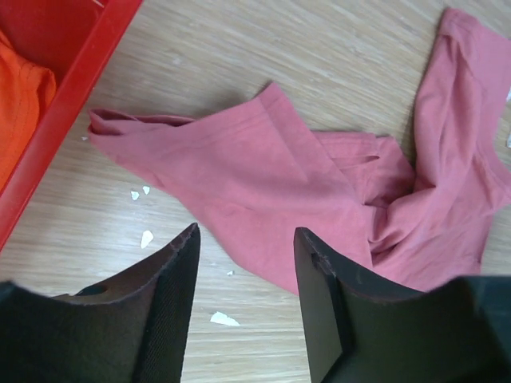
Query: Say the red tray at column 68, row 36 is blown leftward. Does it drift toward the edge or the middle of the image?
Result: the edge
Query: Hit the red tray at column 68, row 36 from its right side, as seen in the image: would it move toward the picture's middle?
Result: no
